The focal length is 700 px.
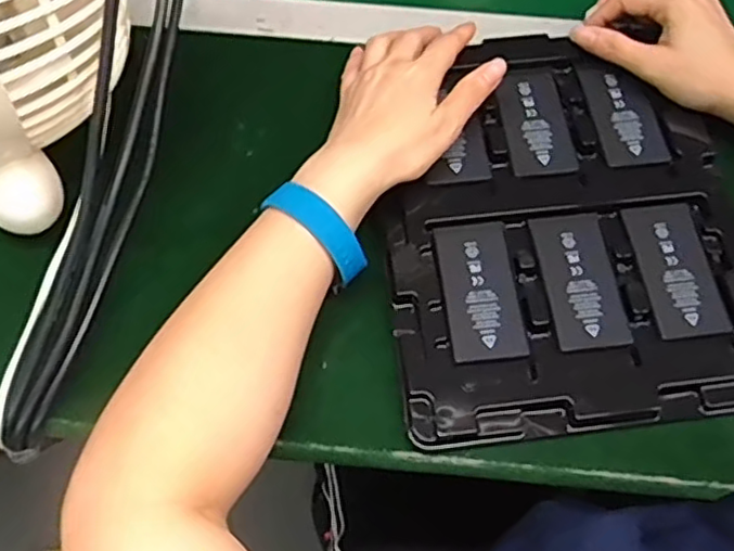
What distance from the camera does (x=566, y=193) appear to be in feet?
1.439

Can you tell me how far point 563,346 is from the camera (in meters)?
0.394

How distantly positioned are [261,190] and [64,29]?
145 millimetres

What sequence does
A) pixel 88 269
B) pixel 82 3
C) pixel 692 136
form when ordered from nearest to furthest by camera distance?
pixel 82 3
pixel 88 269
pixel 692 136

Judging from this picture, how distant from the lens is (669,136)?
45.5 centimetres

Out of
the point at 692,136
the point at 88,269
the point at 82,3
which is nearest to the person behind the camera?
the point at 82,3

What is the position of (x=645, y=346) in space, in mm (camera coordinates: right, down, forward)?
(158, 40, 391)

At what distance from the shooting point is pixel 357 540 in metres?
0.591

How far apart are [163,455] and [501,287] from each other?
0.672ft

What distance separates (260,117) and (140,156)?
90 mm

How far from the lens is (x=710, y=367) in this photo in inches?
15.16

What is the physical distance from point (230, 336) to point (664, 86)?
1.066 feet

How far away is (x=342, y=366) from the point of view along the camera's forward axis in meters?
0.405

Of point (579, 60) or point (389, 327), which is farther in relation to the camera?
point (579, 60)

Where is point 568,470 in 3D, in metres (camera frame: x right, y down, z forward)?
(0.109, 0.105, 0.375)

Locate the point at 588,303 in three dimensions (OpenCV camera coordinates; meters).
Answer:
(0.129, 0.016, 0.404)

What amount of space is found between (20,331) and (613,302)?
340 mm

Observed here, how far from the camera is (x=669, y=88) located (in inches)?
18.00

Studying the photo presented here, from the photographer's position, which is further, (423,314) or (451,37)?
(451,37)

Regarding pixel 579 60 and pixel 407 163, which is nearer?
pixel 407 163

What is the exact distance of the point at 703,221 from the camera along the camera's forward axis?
42.6 cm

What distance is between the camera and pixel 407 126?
416 millimetres

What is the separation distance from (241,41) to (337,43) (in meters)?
0.070
